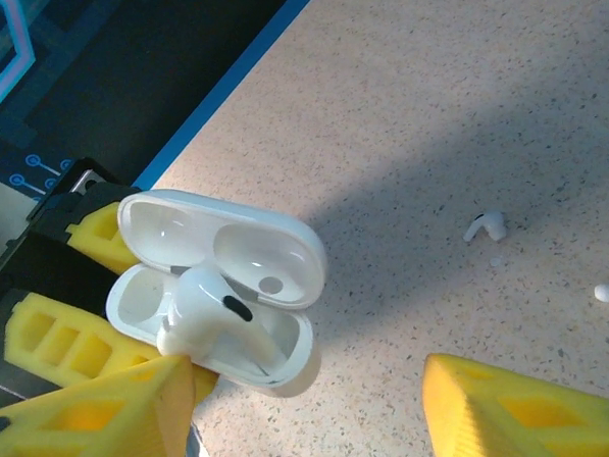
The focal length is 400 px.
Input: Is point (57, 258) located more distant from the camera compared to the case at (263, 259)?
[A] No [B] Yes
Output: B
Input: how far away is point (504, 287) from the camera in this shot
[A] 7.1 in [B] 11.2 in
Output: B
Input: Which lies at the greater depth: point (179, 346) or point (119, 91)?
[A] point (119, 91) [B] point (179, 346)
Output: A
